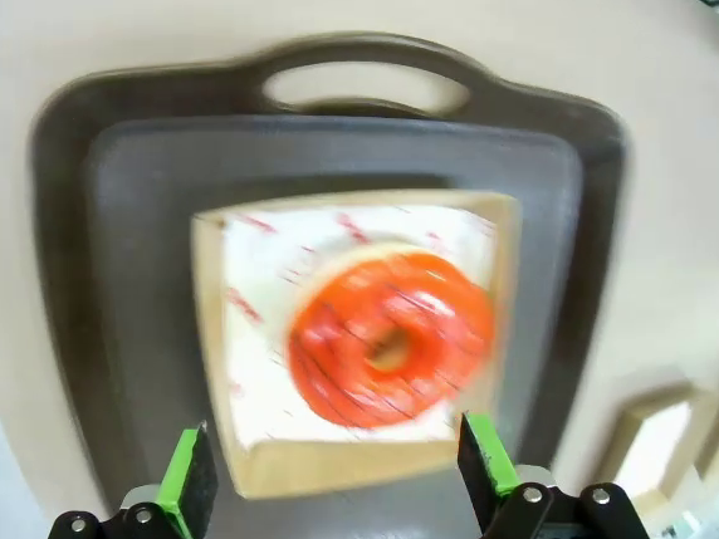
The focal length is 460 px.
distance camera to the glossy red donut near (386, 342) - 20 centimeters
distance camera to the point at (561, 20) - 21 centimeters
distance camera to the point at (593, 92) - 22 centimeters
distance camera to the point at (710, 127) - 25 centimeters
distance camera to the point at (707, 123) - 25 centimeters
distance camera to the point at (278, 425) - 23 centimeters
